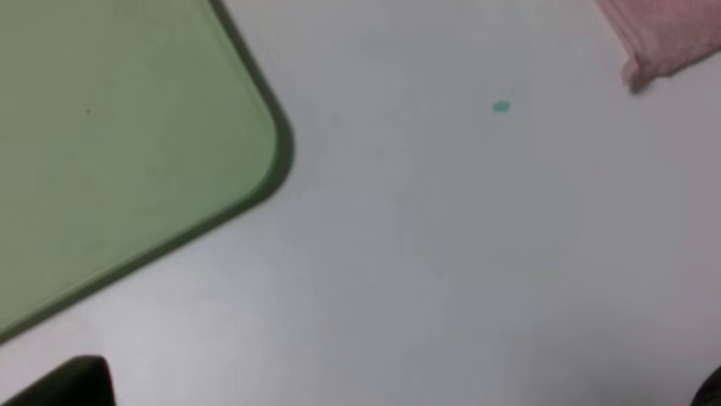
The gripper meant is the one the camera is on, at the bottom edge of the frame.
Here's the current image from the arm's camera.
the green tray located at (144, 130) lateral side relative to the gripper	Left
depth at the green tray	0.36 metres
